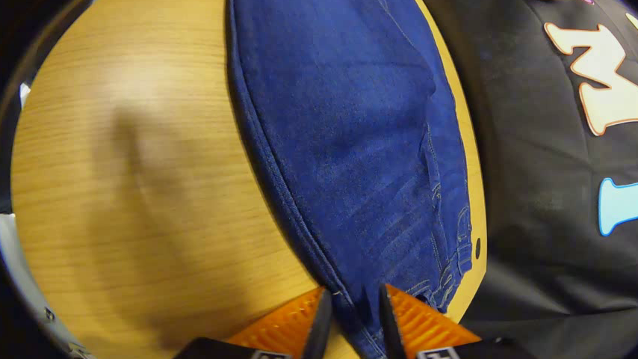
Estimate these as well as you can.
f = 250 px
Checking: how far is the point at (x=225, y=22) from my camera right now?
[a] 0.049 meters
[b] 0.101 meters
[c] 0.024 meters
[b] 0.101 meters
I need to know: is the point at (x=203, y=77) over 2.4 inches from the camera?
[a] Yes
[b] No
[a] Yes
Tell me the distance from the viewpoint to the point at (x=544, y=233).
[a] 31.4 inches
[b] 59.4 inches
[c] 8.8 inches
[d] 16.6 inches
[d] 16.6 inches
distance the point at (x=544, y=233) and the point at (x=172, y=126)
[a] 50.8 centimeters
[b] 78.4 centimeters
[b] 78.4 centimeters
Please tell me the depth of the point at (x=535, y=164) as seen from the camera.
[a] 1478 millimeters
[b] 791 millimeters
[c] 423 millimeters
[c] 423 millimeters
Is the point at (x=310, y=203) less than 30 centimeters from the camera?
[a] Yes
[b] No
[a] Yes
